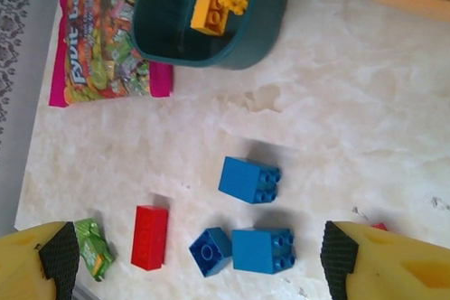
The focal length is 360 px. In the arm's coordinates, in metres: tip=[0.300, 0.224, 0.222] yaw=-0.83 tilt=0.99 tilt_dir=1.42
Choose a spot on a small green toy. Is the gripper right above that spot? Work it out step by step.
Small green toy: at (93, 248)
Going straight down, the gripper lands at: (412, 213)
Error right in the picture ~ -0.366 m
Error up in the picture ~ -0.052 m
Picture right, in the arm's axes = (cos(yaw), sin(yaw)) = (cos(-0.83), sin(-0.83)) = (0.675, -0.738)
Picture up, in the arm's axes = (-sin(yaw), cos(yaw)) = (0.738, 0.675)
Move = error right * picture right + error up * picture up = -0.366 * (0.675, -0.738) + (-0.052) * (0.738, 0.675) = (-0.285, 0.235) m
Target = tip + move = (0.300, 0.224) + (-0.285, 0.235) = (0.015, 0.459) m
Distance to move = sqrt((-0.285)**2 + 0.235**2) = 0.369 m
Lined up (within 0.02 m)? 0.369 >= 0.02, so no
